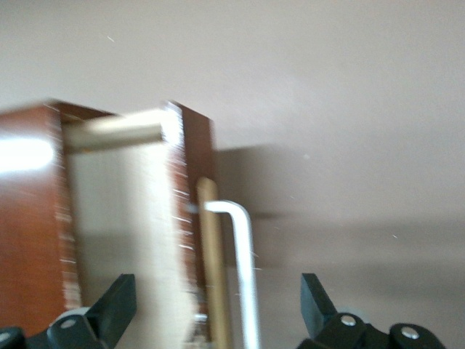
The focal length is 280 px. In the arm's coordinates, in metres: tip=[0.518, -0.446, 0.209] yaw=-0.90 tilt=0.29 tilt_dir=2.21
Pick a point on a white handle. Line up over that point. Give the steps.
White handle: at (243, 276)
Where the gripper would land: (248, 244)
Gap right in the image ~ -0.005 m
Gap up in the image ~ -0.028 m
Image right, in the arm's axes = (cos(yaw), sin(yaw)) = (cos(-0.90), sin(-0.90)) = (0.622, -0.783)
Image up, in the arm's axes = (-sin(yaw), cos(yaw)) = (0.783, 0.622)
Move = gap right * image right + gap up * image up = -0.005 * (0.622, -0.783) + (-0.028) * (0.783, 0.622) = (-0.025, -0.014) m
Goal = tip + move = (0.518, -0.446) + (-0.025, -0.014) = (0.493, -0.460) m
Distance to move = sqrt((-0.025)**2 + (-0.014)**2) = 0.029 m
Already lined up (within 0.02 m)? 0.029 >= 0.02, so no
